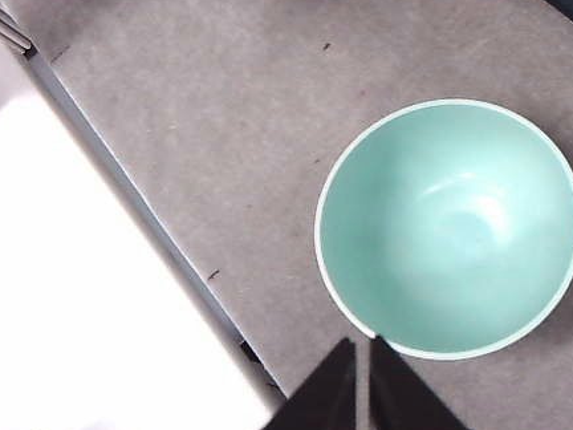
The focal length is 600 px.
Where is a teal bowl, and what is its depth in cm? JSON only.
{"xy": [450, 224], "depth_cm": 32.3}
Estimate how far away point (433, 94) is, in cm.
34.8
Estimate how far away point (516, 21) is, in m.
0.344
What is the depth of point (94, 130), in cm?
41.5
